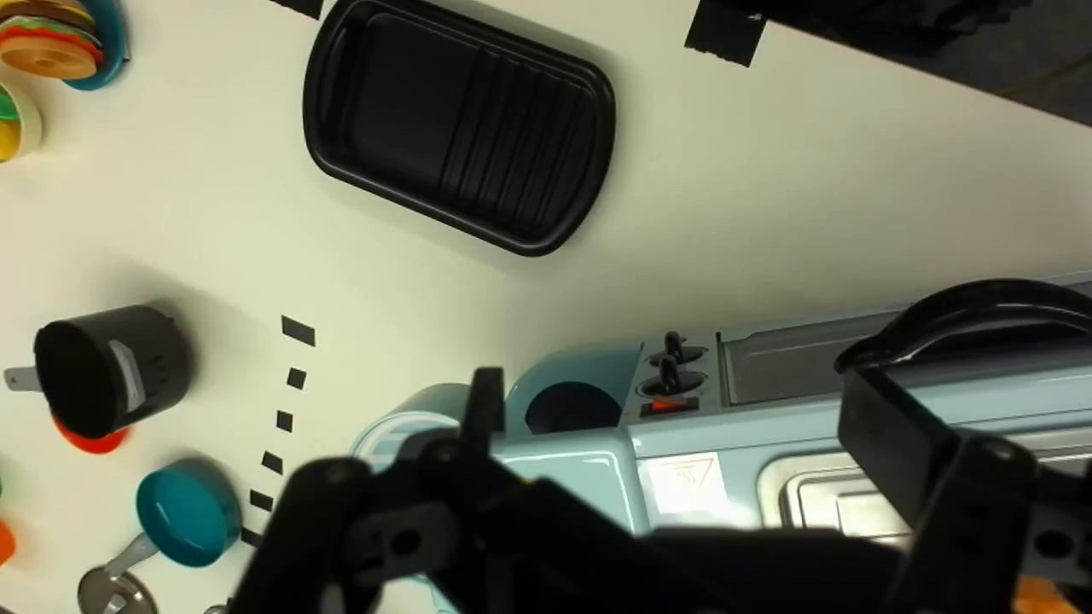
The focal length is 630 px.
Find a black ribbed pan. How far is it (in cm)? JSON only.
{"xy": [461, 118], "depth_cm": 51.2}
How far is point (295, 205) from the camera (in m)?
0.57
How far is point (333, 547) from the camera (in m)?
0.09
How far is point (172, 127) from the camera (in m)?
0.57
